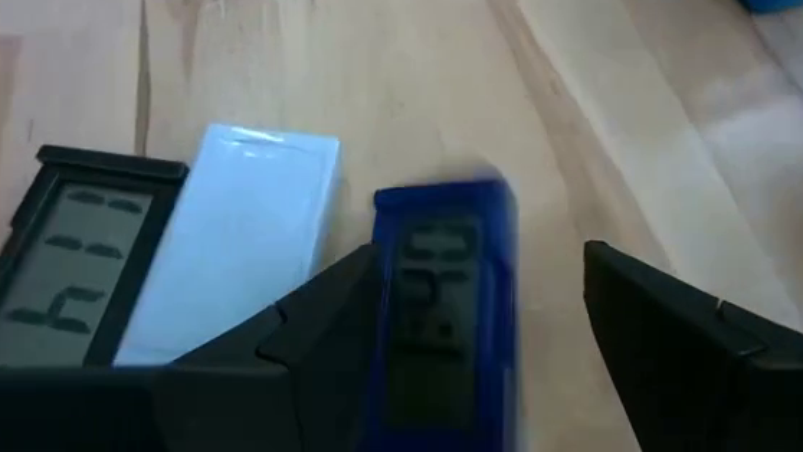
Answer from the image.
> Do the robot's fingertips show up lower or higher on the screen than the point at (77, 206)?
lower
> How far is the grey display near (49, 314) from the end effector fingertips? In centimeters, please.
9.9 centimeters
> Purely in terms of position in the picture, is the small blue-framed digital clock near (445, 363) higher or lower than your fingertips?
lower
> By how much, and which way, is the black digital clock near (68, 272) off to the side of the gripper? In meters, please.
0.097 meters to the left
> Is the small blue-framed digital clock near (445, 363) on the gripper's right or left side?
left
